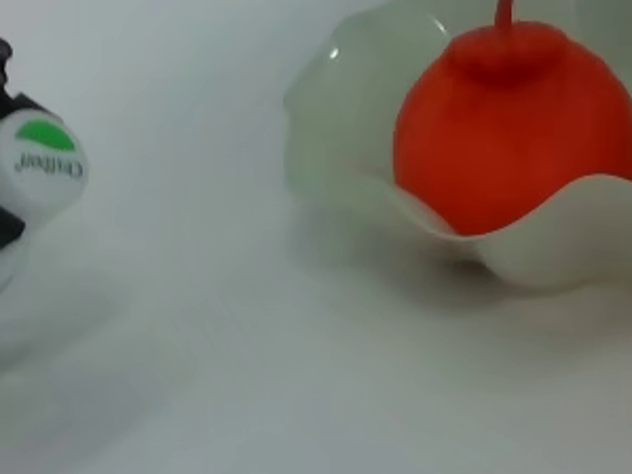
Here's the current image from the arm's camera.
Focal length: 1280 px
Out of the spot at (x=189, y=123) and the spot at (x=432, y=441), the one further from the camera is the spot at (x=189, y=123).
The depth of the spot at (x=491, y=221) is 41.4 centimeters.
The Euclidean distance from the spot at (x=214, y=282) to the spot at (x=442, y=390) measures 12.3 centimeters.
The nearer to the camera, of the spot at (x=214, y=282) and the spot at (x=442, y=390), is the spot at (x=442, y=390).
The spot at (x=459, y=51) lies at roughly 43.3 centimeters from the camera.
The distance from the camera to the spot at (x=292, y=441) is 40.1 centimeters.
